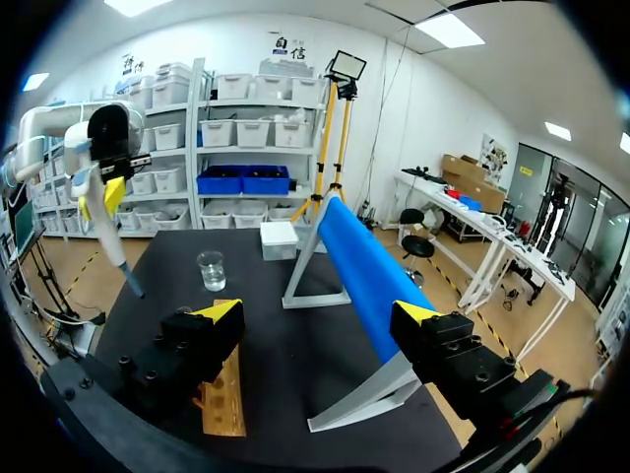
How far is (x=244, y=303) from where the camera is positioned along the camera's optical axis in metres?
0.444

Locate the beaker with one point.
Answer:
(212,269)

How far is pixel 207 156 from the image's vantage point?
196.2 centimetres

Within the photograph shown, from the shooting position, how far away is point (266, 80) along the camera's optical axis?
1.374 m

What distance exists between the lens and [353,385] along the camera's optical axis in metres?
0.291

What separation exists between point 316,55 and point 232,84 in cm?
111.2

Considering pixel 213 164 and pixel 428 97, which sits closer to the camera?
pixel 213 164

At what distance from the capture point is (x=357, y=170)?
99.67 inches

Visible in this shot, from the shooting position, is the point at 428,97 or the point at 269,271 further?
the point at 428,97

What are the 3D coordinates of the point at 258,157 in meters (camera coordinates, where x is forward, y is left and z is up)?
(2.175, 0.686, 0.822)

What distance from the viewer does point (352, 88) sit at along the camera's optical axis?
1.540m

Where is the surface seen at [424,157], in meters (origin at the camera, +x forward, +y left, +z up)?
(2.683, -1.575, 1.088)

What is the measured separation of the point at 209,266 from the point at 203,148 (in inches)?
59.87

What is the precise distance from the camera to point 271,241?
581mm

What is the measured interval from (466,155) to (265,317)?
3.949 metres

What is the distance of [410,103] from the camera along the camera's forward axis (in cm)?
225.5

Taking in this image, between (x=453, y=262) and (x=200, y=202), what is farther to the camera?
(x=453, y=262)

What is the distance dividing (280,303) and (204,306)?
0.184 meters
